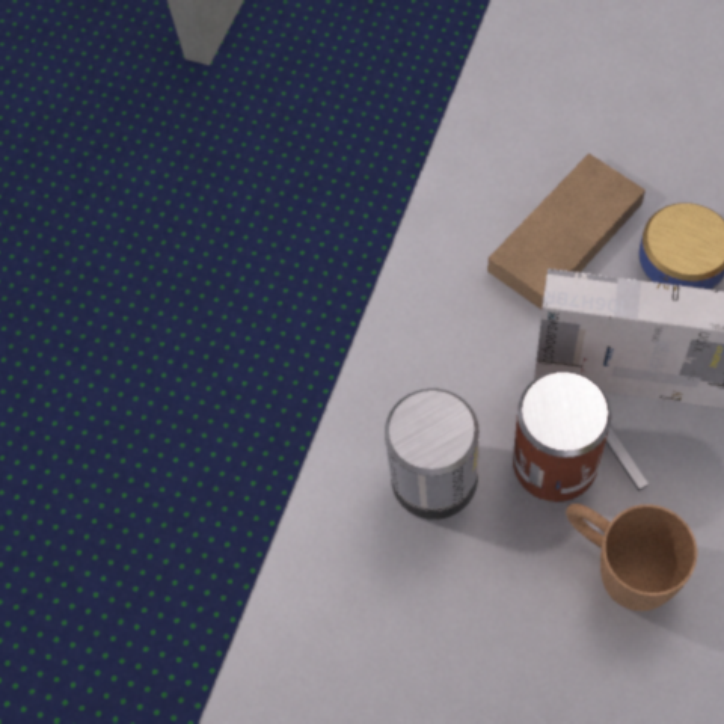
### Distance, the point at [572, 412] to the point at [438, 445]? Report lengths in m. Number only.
0.108

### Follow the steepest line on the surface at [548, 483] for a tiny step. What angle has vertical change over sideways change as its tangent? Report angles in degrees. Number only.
90

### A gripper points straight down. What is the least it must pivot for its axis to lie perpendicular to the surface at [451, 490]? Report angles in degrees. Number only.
90

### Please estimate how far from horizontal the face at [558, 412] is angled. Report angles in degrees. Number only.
0

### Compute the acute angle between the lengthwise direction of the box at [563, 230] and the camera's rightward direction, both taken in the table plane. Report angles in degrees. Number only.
48

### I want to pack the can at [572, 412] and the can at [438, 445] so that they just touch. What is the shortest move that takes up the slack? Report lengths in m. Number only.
0.031

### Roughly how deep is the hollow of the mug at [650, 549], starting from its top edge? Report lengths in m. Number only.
0.060

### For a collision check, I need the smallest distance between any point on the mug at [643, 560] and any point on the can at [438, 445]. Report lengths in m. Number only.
0.079

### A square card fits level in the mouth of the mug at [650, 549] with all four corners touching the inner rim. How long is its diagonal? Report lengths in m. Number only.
0.070

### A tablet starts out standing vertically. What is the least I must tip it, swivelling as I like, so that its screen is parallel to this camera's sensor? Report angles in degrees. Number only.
63

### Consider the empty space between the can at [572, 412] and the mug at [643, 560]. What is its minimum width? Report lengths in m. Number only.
0.016

